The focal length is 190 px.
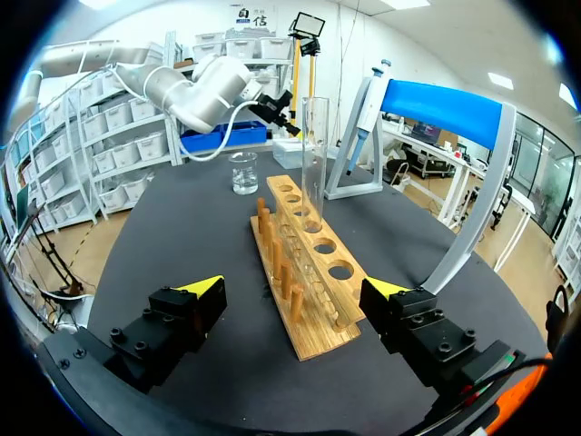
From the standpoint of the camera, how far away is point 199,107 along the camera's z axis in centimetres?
30.8

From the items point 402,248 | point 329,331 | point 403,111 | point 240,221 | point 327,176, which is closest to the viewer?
point 329,331

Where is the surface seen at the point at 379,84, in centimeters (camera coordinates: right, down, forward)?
(14.1, -21.2, 24.5)

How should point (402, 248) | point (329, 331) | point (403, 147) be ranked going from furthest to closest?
point (403, 147)
point (402, 248)
point (329, 331)

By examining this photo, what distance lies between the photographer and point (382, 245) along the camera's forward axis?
0.29 m

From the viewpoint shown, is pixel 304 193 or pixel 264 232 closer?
pixel 304 193

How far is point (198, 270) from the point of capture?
0.24m

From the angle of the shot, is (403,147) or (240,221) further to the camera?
(403,147)

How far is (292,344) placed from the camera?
0.526ft

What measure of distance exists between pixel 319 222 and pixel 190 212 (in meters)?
0.30

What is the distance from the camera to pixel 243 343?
16.2 cm

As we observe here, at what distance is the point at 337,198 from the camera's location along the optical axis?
0.42m

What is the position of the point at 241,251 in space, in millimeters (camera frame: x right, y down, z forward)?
(-80, 60, 280)

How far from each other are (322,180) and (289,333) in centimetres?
15.3

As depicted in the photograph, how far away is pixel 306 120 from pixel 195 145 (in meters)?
1.74

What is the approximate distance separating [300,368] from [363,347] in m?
0.07

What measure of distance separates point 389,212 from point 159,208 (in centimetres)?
52.4

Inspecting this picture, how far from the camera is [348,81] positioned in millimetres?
2160

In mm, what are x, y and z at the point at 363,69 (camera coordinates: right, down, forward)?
(1014, -2091, 2107)

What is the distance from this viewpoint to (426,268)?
244mm

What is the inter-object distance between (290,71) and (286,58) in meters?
0.35

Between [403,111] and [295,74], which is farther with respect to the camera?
[295,74]

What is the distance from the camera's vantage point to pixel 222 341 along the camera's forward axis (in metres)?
0.16
